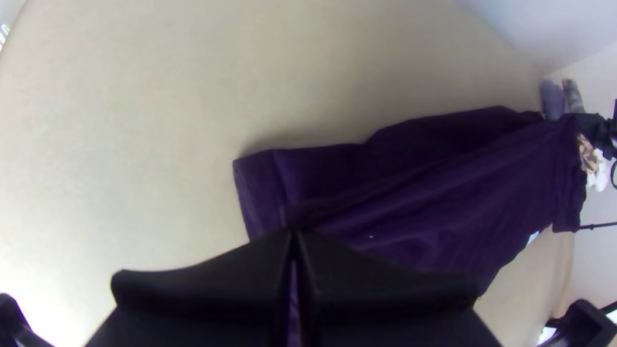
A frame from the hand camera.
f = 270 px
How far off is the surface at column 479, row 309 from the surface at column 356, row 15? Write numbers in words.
Thirty-seven centimetres.
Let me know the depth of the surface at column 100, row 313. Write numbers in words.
Twelve centimetres.
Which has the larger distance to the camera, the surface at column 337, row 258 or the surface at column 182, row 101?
The surface at column 182, row 101.
